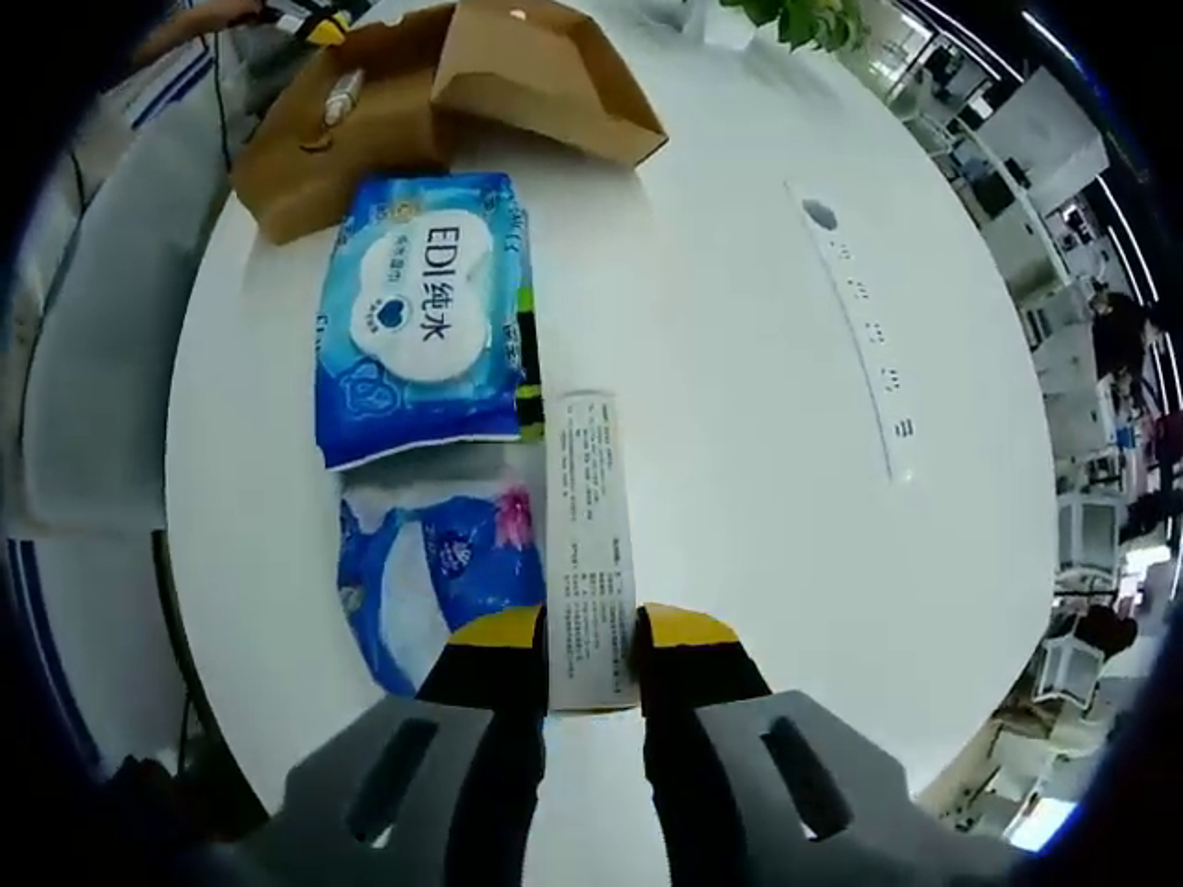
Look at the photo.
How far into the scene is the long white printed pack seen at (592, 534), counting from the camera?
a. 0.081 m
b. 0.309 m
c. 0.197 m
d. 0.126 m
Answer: d. 0.126 m
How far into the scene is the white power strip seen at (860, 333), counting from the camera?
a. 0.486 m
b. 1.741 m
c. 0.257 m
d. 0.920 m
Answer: c. 0.257 m
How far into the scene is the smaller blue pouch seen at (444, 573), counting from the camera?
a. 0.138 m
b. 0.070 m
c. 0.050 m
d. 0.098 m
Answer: a. 0.138 m
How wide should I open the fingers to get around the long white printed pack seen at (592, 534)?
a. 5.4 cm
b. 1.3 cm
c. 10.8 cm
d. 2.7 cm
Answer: d. 2.7 cm
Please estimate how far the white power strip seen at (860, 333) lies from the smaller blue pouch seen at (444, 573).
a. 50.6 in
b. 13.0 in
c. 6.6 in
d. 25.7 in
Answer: b. 13.0 in
